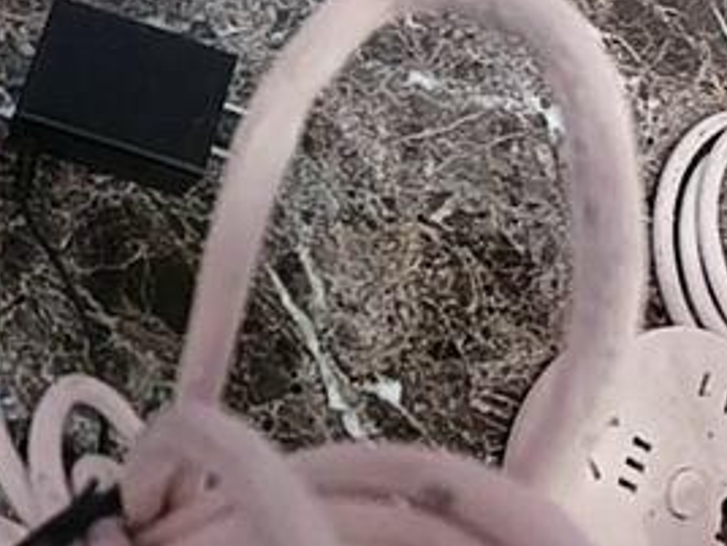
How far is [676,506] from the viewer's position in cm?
26.3

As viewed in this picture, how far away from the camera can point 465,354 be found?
27.2cm

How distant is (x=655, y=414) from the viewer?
263 millimetres

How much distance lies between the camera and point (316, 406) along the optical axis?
0.25 meters

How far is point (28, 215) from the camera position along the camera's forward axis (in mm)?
226

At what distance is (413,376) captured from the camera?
0.26m

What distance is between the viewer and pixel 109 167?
0.23m

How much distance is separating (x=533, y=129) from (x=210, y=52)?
114 millimetres

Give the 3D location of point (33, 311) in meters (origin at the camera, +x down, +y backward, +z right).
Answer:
(0.009, -0.224, -0.083)

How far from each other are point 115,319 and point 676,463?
6.57 inches

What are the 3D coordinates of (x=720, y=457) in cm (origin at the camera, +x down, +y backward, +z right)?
(5.4, -27.2, 11.2)

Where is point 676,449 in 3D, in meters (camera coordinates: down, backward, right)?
(0.050, -0.265, 0.094)

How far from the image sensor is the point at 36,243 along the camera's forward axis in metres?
0.23

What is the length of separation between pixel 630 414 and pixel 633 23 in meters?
0.14

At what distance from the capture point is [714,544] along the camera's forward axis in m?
0.27
